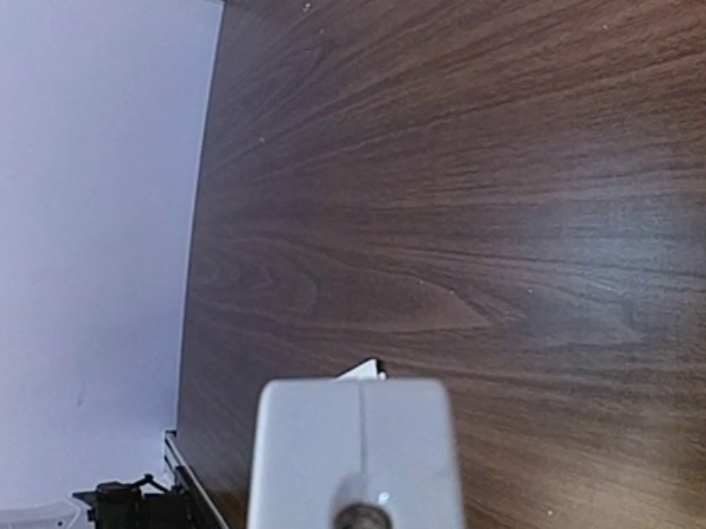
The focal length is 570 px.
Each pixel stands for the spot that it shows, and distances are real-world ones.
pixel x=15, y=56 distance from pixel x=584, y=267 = 83.9 cm
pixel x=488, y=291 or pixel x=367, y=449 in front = pixel x=367, y=449
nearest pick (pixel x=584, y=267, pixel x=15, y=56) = pixel x=584, y=267
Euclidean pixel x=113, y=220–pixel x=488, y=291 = 68.3 cm
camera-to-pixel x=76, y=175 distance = 76.7 cm
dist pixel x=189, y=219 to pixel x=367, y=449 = 81.9 cm
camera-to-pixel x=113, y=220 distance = 79.4 cm
